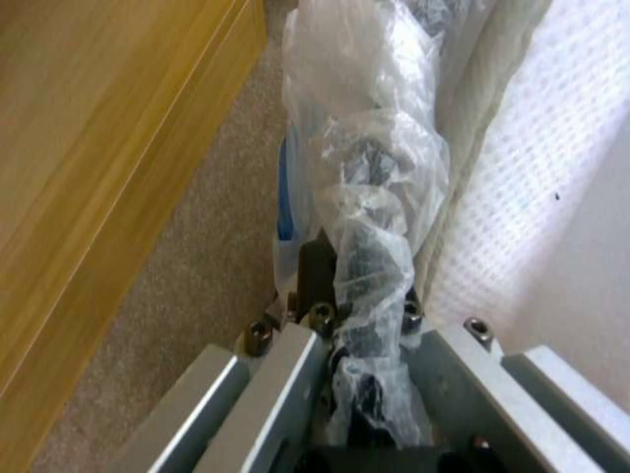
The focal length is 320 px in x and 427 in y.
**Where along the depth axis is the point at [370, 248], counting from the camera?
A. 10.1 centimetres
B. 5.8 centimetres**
A

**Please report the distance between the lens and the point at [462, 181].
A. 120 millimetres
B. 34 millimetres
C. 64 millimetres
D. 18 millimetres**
A

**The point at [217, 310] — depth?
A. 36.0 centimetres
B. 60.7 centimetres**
A

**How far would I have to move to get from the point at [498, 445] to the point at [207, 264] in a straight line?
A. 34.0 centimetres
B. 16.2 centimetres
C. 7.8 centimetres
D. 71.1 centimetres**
A

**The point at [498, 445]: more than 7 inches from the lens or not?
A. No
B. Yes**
A

